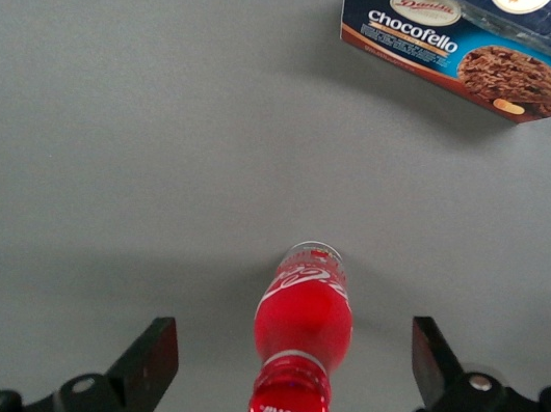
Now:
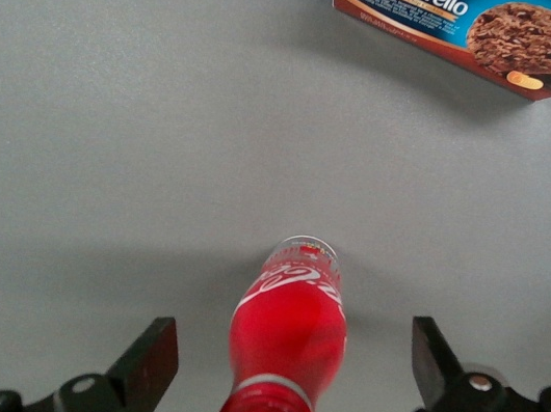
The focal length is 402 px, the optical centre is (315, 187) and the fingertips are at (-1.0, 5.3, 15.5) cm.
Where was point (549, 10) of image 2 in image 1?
[524, 54]
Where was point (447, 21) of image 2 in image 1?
[440, 56]
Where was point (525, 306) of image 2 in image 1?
[511, 307]
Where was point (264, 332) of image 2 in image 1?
[286, 320]
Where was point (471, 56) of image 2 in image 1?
[462, 85]
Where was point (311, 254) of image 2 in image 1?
[321, 258]
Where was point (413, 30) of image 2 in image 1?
[411, 62]
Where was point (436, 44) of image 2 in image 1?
[431, 73]
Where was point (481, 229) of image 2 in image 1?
[472, 237]
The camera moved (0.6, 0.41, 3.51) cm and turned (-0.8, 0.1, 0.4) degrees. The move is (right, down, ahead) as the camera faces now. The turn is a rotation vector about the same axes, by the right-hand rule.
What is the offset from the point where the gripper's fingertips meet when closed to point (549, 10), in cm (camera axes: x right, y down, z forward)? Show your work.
Same point in image 1: (524, 54)
Lens distortion: small
Corrected for the turn = (524, 54) rotated by (0.8, -0.1, -0.4) degrees = (523, 46)
Shift in y = 46 - 10 = 36 px
Pixels from centre = 46 - 187 = -141 px
Depth = (focal length * move down - pixels from centre * move ahead) / shift = (402 * 0.41 - (-141) * 3.51) / 36 = (164.82 - (-494.91)) / 36 = 659.73 / 36 = 18.3 cm
Right of the camera ≈ 10.8 cm
Down from the camera ≈ -8.2 cm
From the fingertips = (right, down, depth) - fingertips = (10.8, -8.2, 18.3) - (-1.0, 5.3, 15.5) = (11.8, -13.5, 2.8) cm
If I closed now, would that point be between the fingertips? no
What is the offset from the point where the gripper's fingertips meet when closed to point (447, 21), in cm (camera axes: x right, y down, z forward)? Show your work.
Same point in image 1: (440, 56)
Lens distortion: small
Corrected for the turn = (440, 56) rotated by (0.8, -0.1, -0.4) degrees = (439, 49)
Shift in y = 49 - 21 = 28 px
Pixels from centre = 49 - 187 = -138 px
Depth = (focal length * move down - pixels from centre * move ahead) / shift = (402 * 0.41 - (-138) * 3.51) / 28 = (164.82 - (-484.38)) / 28 = 649.2 / 28 = 23.2 cm
Right of the camera = (x - centre x) * depth / focal length = (447 - 315) * 23.2 / 402 = 7.6 cm
Down from the camera = (y - centre y) * depth / focal length = (21 - 187) * 23.2 / 402 = -9.6 cm
From the fingertips = (right, down, depth) - fingertips = (7.6, -9.6, 23.2) - (-1.0, 5.3, 15.5) = (8.6, -14.9, 7.7) cm
If I closed now, would that point be between the fingertips? no
